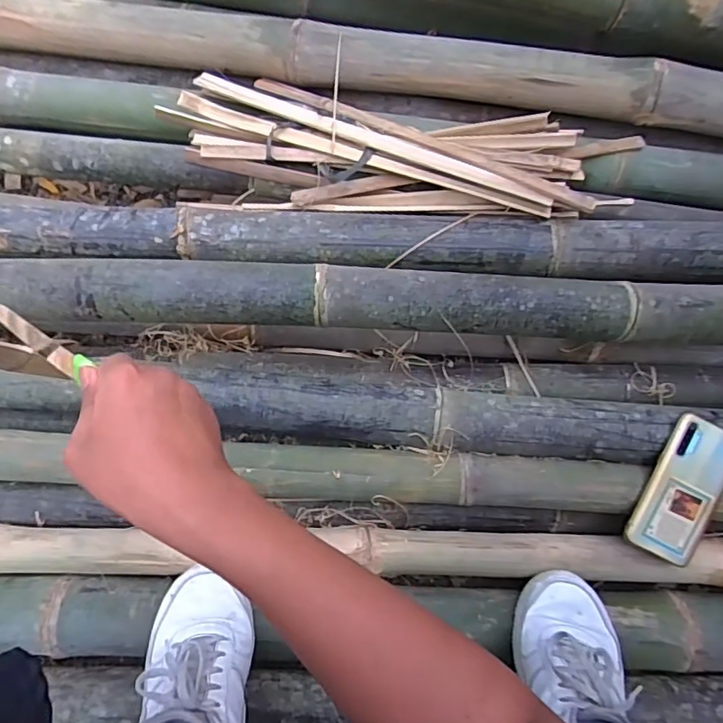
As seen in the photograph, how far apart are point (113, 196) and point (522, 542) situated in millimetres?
782

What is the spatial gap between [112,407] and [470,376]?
1.561 ft

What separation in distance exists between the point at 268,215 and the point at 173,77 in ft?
1.192

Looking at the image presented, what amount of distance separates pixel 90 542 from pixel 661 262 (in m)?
0.770

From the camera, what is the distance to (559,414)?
0.630m

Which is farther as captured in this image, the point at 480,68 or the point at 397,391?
the point at 480,68

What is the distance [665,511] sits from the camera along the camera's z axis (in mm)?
614

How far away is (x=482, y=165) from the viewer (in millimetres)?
717

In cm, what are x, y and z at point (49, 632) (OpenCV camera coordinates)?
(-33.8, 29.4, 58.7)

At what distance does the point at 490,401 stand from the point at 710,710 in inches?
16.14

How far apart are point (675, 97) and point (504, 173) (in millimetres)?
285

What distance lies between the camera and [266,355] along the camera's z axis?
2.373ft

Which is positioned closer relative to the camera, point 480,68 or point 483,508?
point 483,508

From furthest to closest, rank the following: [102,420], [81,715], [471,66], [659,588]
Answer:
[471,66]
[659,588]
[81,715]
[102,420]

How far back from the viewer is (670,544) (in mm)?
613

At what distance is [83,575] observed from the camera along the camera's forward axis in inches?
24.53

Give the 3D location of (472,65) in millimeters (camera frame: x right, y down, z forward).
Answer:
(159, -424, 788)

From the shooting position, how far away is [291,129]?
732mm

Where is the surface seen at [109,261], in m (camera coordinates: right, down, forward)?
(-0.283, -0.112, 0.611)

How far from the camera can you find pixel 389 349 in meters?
0.735

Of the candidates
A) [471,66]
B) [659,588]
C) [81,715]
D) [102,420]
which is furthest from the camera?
[471,66]

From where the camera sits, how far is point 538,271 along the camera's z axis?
710 mm

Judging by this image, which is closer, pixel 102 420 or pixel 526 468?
pixel 102 420
